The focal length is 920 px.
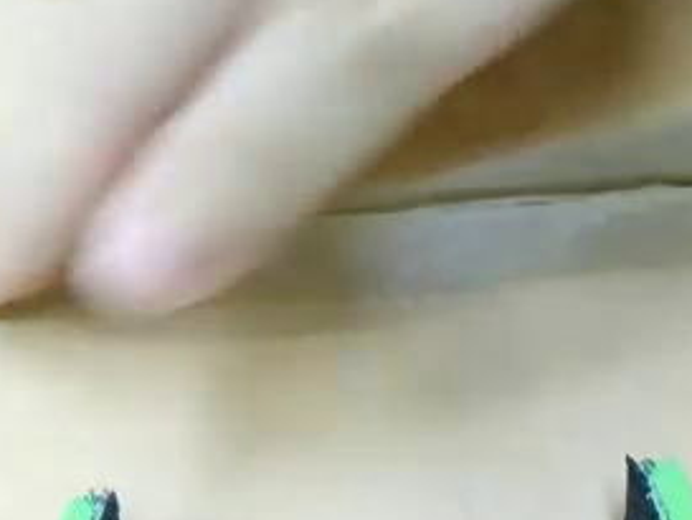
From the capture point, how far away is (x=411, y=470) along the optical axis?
0.514 feet

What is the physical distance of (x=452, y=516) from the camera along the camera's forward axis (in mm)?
151

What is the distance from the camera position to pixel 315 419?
165mm

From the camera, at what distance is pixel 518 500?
152 mm

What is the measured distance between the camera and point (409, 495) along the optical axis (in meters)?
0.154

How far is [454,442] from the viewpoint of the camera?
0.160m

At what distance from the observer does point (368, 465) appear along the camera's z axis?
0.158 meters

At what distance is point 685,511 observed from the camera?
0.394 ft
